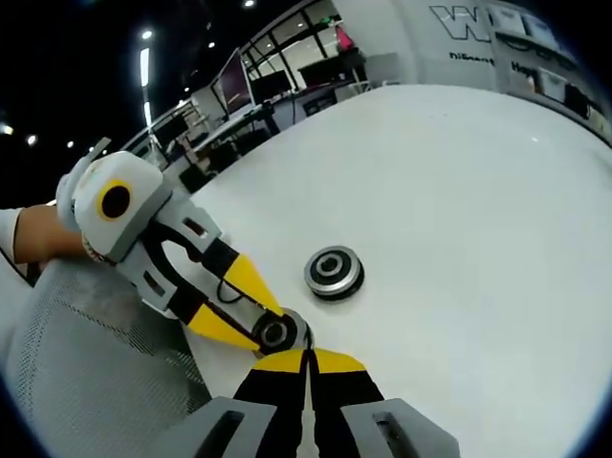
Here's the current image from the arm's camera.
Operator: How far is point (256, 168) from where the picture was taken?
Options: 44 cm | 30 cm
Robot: 44 cm
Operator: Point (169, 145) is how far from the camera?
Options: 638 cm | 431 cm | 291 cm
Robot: 291 cm
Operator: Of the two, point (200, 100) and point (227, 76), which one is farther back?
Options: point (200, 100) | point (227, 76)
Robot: point (200, 100)
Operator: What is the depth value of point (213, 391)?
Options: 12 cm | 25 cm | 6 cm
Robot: 12 cm
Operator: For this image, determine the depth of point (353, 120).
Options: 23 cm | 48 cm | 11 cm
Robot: 48 cm
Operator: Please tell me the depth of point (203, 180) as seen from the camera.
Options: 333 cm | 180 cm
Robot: 333 cm
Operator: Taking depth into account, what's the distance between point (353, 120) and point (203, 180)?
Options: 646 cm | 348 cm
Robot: 348 cm
